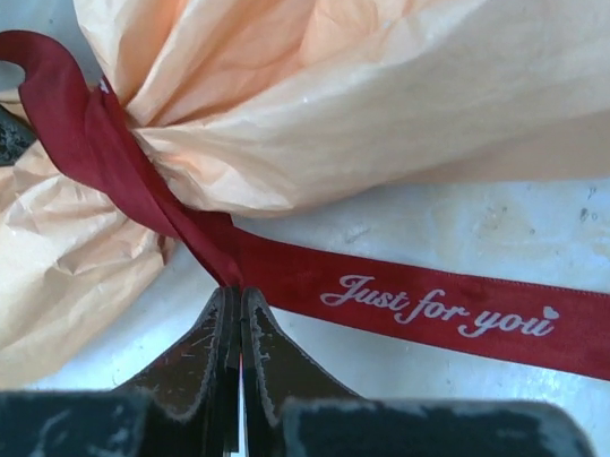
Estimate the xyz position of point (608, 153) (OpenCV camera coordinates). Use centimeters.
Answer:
(8.0, -2.0, 13.8)

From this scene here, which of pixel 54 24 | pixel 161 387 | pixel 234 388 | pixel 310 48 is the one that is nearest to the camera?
pixel 161 387

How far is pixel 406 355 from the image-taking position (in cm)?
16.9

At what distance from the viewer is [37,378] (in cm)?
16.9

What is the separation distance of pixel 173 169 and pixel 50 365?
9.0cm

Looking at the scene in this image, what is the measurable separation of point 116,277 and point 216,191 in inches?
1.89

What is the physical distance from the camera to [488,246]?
0.165 meters

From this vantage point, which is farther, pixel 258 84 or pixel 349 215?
pixel 349 215

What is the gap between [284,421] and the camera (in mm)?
34

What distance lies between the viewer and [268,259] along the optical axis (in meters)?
0.180

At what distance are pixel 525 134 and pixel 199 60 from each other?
0.086 metres

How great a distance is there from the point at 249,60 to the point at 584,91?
8.3cm

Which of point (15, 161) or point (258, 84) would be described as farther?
point (15, 161)

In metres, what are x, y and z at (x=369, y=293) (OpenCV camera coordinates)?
(0.022, 0.023, 0.173)

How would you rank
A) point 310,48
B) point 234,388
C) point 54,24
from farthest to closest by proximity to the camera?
point 54,24, point 310,48, point 234,388

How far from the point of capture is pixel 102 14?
0.126 m

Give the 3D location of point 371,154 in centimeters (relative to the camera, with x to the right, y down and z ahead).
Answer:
(1.6, -1.9, 12.6)

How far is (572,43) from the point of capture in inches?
4.28

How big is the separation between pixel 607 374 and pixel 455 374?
0.140 ft

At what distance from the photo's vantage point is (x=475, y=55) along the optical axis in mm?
107

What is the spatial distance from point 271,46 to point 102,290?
9.2 cm

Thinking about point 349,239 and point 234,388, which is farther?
point 349,239

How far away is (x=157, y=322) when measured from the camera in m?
0.192
